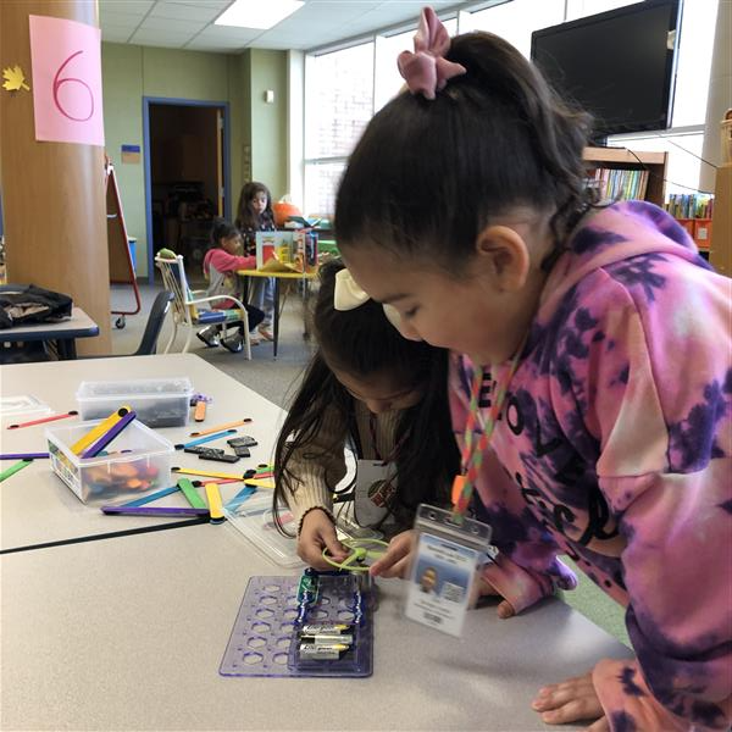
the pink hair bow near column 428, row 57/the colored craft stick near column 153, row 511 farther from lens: the colored craft stick
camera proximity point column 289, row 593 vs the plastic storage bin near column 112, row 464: point column 289, row 593
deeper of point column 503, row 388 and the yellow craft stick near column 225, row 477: the yellow craft stick near column 225, row 477
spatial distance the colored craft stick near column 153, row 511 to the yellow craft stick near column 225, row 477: 15.1 centimetres
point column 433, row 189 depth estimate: 98.3 centimetres
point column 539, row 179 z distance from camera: 101.3 centimetres
